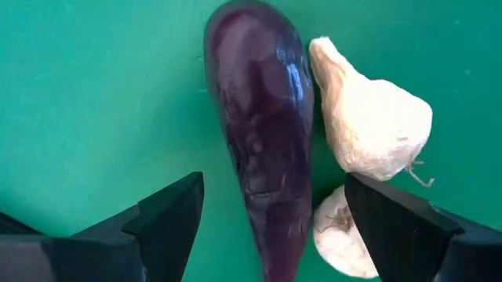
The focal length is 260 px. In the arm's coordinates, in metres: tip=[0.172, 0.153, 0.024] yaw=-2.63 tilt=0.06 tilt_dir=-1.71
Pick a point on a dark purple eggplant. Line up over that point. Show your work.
Dark purple eggplant: at (263, 149)
Where the gripper would land: (276, 187)
Error right in the picture ≈ -0.007 m
Error up in the picture ≈ 0.021 m
Picture right, in the arm's axes = (cos(yaw), sin(yaw)) = (cos(-2.63), sin(-2.63)) = (-0.872, -0.490)
Picture up, in the arm's axes = (-sin(yaw), cos(yaw)) = (0.490, -0.872)
Move = error right * picture right + error up * picture up = -0.007 * (-0.872, -0.490) + 0.021 * (0.490, -0.872) = (0.016, -0.015) m
Target = tip + move = (0.172, 0.153) + (0.016, -0.015) = (0.188, 0.138) m
Length of the move = sqrt(0.016^2 + (-0.015)^2) = 0.022 m
Lined up before moving (within 0.02 m)? 0.022 >= 0.02, so no
